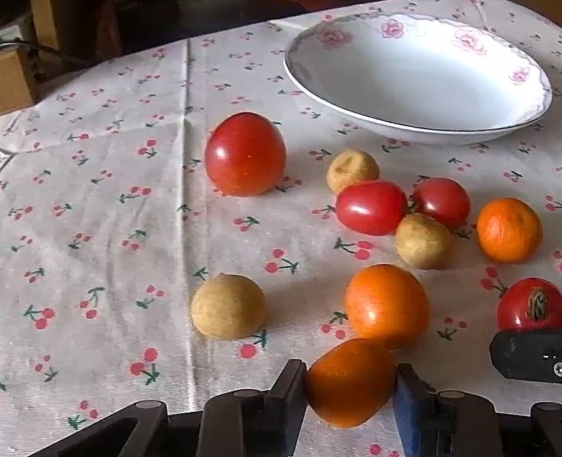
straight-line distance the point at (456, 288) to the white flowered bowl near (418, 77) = 7.6 inches
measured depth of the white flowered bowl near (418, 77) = 12.5 inches
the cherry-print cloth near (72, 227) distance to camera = 9.3 inches
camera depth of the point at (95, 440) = 3.2 inches
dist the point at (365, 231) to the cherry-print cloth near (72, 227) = 6.3 inches
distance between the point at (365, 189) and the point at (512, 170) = 4.3 inches
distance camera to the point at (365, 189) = 8.1 inches
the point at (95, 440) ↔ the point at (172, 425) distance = 0.8 inches
